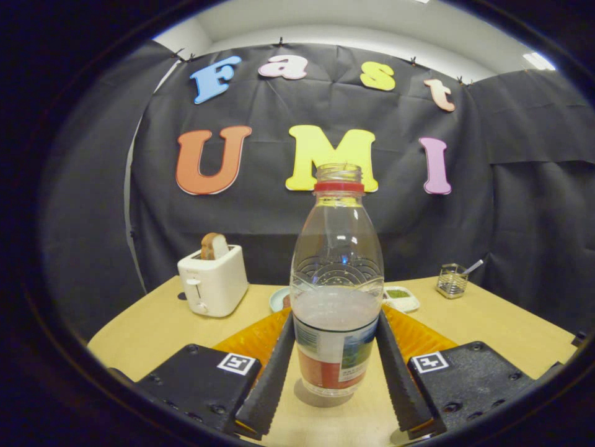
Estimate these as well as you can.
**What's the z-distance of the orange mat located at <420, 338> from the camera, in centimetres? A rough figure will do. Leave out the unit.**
7

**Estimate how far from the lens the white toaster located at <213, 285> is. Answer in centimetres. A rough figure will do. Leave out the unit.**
41

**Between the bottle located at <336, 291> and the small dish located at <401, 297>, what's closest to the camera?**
bottle

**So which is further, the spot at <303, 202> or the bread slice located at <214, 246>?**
spot at <303, 202>

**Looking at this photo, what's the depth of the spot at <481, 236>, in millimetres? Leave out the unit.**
717

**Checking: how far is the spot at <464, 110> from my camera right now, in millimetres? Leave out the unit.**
691

